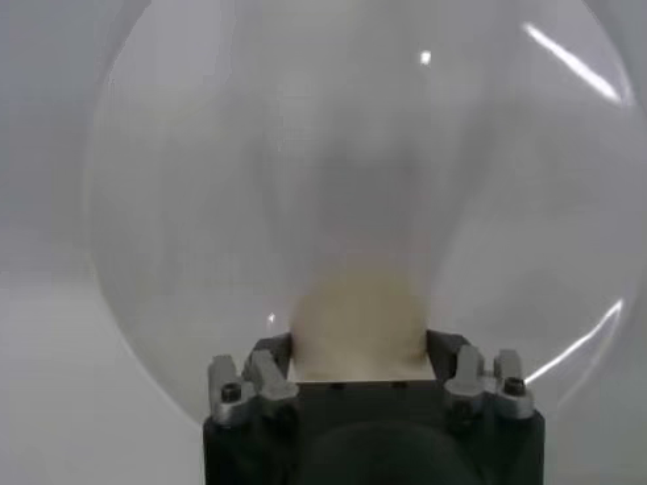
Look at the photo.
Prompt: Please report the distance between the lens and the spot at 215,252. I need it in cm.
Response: 26.5 cm

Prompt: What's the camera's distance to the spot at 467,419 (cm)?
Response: 14.1 cm

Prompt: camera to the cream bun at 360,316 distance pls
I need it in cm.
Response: 22.7 cm

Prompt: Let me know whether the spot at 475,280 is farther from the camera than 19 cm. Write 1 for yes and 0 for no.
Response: 1

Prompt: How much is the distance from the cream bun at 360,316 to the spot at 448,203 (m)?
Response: 0.093 m

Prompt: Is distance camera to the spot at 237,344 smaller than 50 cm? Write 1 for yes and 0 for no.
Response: 1

